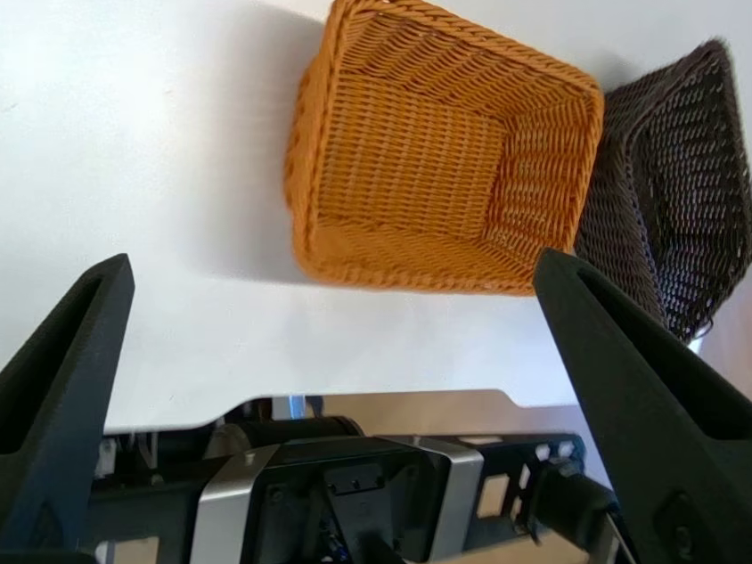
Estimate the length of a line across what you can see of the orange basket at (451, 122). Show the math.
Real span ≈ 19.6 cm
Edges: (407, 288), (471, 23)
Span in pixels = √((471 − 407)² + (288 − 23)²) = 273 px
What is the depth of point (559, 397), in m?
0.733
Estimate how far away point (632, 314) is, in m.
0.101
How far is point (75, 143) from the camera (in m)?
0.384
